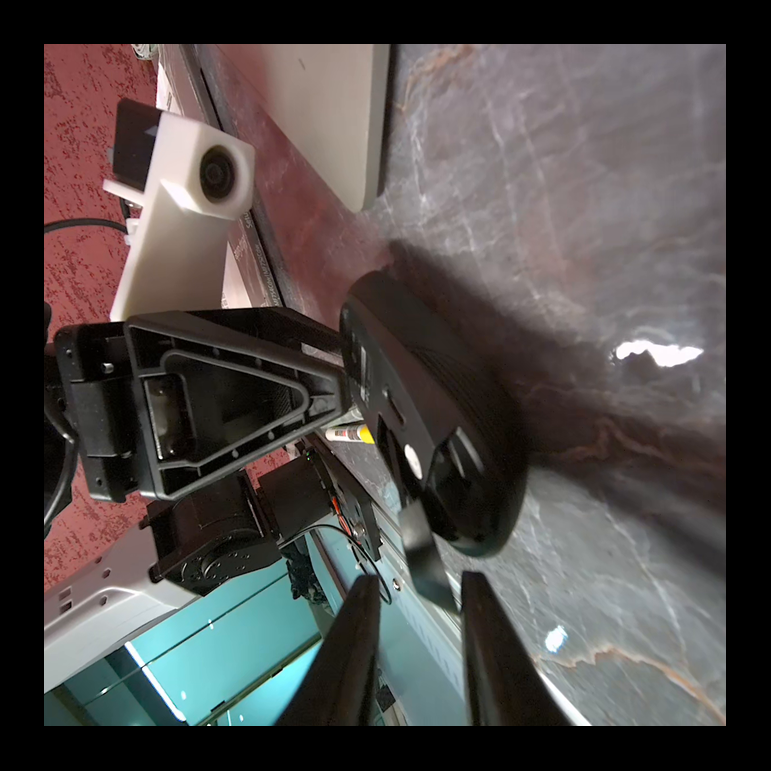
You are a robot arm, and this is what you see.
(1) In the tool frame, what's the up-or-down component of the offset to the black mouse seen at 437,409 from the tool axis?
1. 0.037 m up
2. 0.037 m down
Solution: 1
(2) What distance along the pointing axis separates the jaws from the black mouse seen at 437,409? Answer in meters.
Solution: 0.022 m
